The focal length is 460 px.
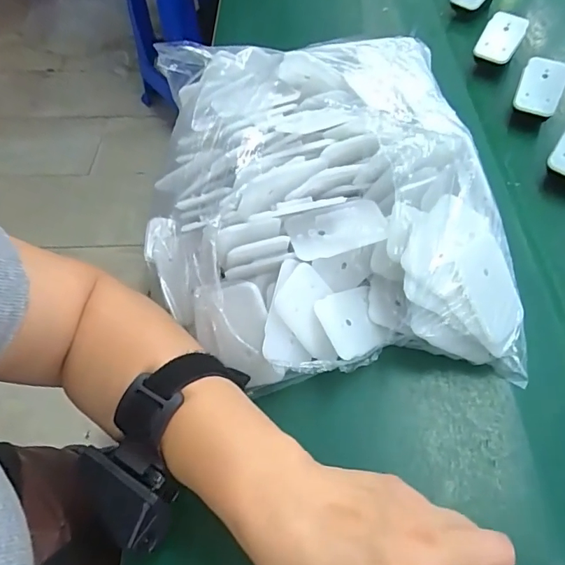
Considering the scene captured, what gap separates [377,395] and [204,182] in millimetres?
201

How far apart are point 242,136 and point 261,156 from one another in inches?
0.95

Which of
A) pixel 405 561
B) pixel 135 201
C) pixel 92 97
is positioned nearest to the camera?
pixel 405 561

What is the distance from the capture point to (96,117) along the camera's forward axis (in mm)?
1542

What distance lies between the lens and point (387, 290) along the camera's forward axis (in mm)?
336

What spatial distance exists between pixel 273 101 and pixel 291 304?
0.16 m

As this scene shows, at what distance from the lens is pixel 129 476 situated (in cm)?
26.3

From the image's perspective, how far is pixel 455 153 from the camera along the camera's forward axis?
316 mm

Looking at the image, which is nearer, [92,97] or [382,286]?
[382,286]

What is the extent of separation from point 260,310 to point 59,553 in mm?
196

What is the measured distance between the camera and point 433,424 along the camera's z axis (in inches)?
11.83

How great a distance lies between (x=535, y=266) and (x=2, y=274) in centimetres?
38.1

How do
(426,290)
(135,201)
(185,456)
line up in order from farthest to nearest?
(135,201) → (426,290) → (185,456)

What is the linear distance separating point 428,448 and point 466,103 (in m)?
0.39

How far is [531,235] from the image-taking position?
38.8cm

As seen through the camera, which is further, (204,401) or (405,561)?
(204,401)

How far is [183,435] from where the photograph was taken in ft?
0.81

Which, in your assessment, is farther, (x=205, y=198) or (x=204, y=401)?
(x=205, y=198)

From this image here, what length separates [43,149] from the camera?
5.000 ft

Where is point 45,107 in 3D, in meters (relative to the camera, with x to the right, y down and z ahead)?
(-0.818, -0.609, 1.622)

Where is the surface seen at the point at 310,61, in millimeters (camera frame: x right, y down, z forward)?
(23, -174, 354)

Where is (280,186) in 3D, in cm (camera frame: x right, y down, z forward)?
(-0.1, -6.5, 30.8)

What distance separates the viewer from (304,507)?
0.22m
